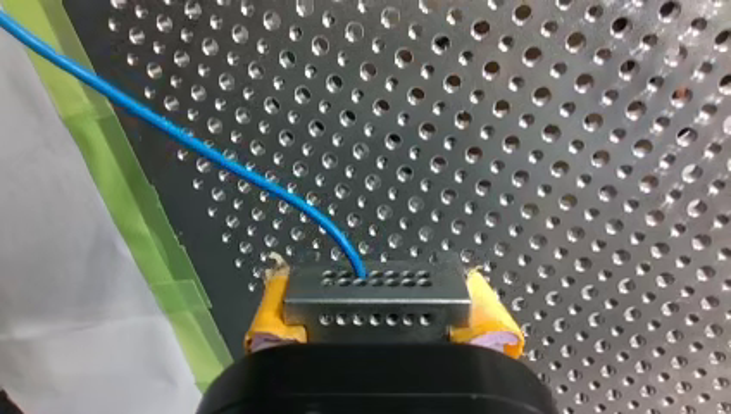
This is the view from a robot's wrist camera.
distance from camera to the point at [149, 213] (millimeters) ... 350
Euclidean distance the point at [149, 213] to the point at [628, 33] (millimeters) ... 300
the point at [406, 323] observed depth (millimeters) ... 113
